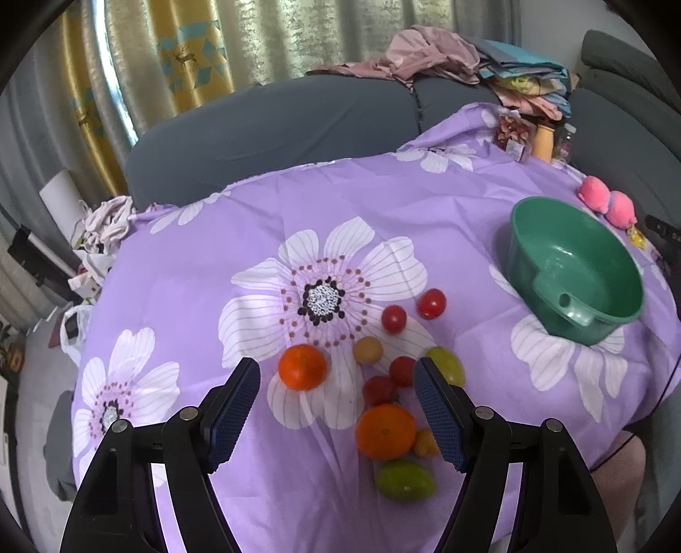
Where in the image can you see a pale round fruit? x=367, y=349
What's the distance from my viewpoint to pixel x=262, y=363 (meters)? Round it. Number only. 0.23
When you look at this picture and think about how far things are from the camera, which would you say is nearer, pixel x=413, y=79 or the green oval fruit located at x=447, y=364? green oval fruit located at x=447, y=364
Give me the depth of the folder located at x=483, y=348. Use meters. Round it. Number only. Can't see any folder
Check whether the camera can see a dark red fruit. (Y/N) Y
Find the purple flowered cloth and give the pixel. x=383, y=204
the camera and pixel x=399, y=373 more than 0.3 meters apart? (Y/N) N
